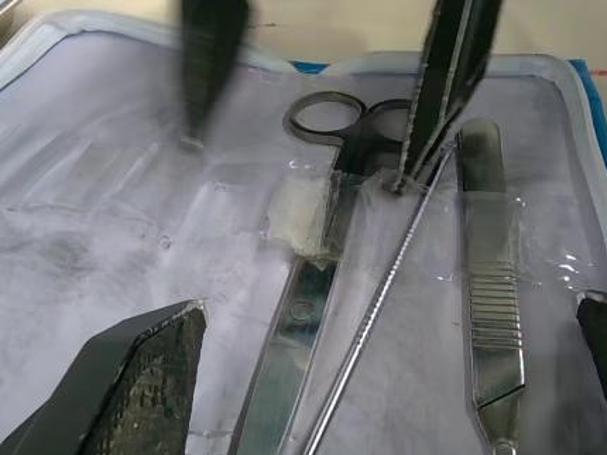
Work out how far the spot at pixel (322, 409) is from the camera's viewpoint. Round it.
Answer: 9 centimeters
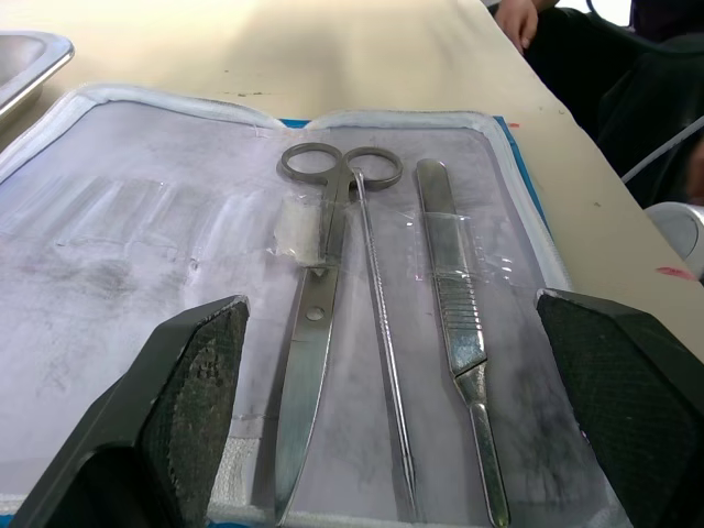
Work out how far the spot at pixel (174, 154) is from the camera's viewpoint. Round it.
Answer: 17 centimeters
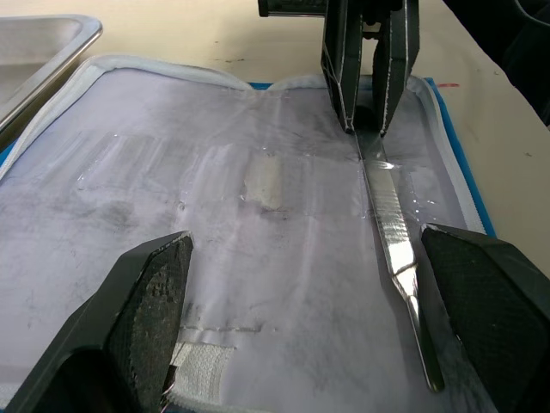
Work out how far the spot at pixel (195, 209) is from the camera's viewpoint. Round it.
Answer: 12 centimeters
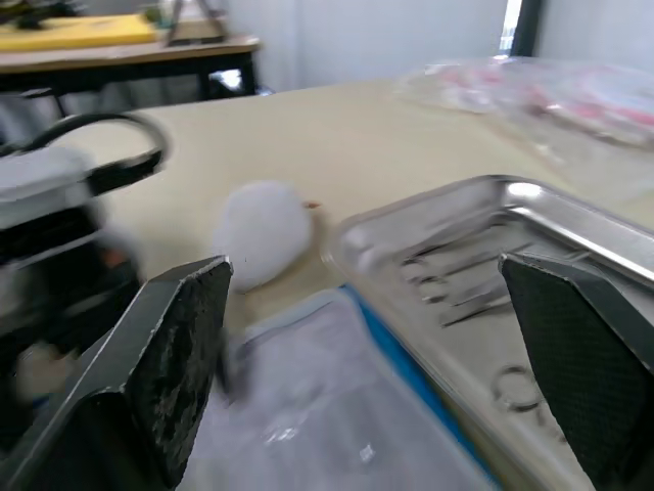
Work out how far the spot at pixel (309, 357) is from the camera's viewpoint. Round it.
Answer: 23 centimeters
